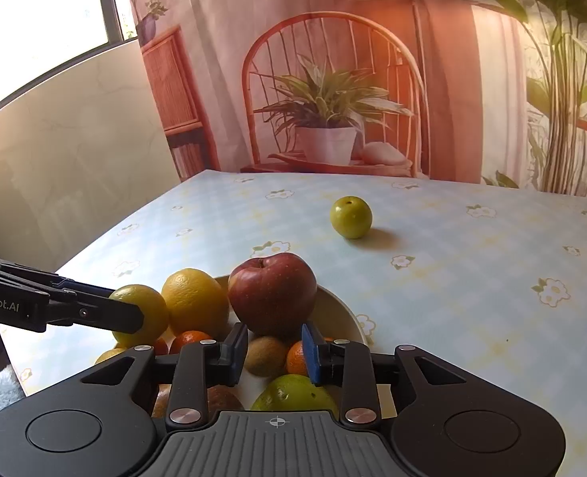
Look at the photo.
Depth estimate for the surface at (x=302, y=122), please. 619 mm.
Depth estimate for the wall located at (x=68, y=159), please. 834 mm.
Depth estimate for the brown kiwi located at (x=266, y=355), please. 174 mm.
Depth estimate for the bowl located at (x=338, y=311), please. 207 mm.
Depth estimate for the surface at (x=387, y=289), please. 255 mm.
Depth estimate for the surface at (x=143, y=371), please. 70 mm.
